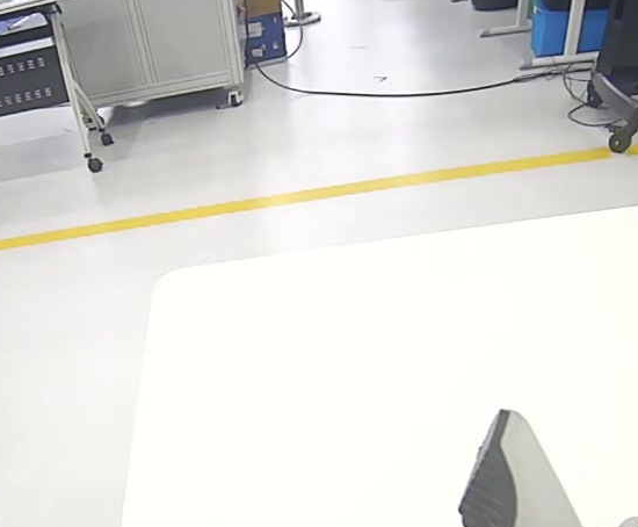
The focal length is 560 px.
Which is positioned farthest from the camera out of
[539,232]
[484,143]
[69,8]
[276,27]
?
[276,27]

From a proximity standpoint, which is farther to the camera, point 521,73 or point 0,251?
point 521,73

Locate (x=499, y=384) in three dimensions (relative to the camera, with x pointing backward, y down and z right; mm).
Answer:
(-381, 80, 119)

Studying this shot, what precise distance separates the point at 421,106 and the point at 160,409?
2.648 metres

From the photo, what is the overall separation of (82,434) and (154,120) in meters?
2.188

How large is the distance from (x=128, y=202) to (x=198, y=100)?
1163mm

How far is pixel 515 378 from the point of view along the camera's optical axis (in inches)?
15.13

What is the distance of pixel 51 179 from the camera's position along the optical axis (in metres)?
2.539

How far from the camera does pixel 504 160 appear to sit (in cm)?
230.4

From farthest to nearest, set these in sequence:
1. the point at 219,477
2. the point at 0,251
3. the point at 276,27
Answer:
the point at 276,27 > the point at 0,251 > the point at 219,477

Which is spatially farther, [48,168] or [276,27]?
[276,27]

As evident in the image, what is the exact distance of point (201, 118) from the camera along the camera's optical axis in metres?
2.992

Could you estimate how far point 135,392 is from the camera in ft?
4.401

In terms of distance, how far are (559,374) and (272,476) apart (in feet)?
0.666

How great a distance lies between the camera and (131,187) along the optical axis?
2.397 metres

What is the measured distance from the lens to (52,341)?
5.073 ft

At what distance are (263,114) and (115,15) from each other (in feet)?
2.863

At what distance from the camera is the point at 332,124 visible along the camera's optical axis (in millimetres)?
2765

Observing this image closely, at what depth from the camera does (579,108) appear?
2.658m

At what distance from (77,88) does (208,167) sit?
72.5 cm

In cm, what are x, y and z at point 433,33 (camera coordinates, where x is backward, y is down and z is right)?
(-389.4, -138.4, 67.7)

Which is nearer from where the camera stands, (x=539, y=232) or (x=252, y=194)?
(x=539, y=232)

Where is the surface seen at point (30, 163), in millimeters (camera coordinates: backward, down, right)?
(-2753, -527, -1444)
